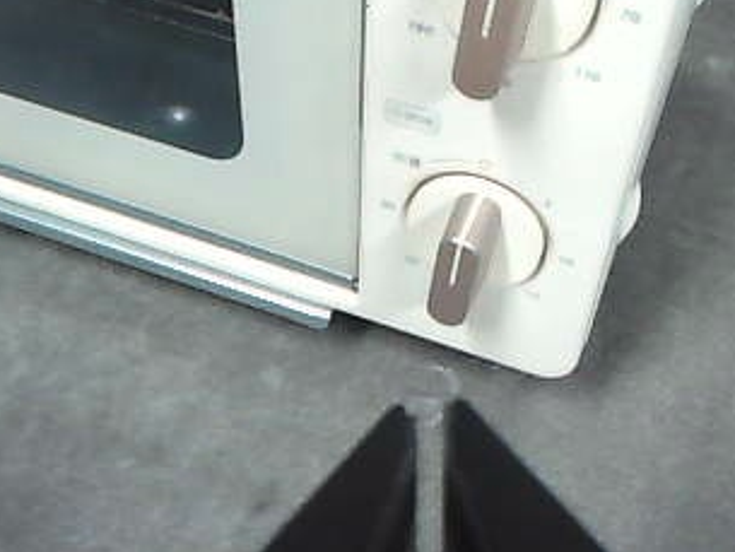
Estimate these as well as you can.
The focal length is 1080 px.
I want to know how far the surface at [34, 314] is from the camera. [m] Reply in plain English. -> The surface at [34, 314] lies at roughly 0.345 m from the camera.
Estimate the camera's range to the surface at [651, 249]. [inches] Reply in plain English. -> Looking through the camera, the surface at [651, 249] is about 14.6 in away.
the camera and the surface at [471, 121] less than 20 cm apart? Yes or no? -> no
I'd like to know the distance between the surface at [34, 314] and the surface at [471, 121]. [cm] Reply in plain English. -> Taking depth into account, the surface at [34, 314] and the surface at [471, 121] are 17.0 cm apart.
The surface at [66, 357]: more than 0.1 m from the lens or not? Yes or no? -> yes
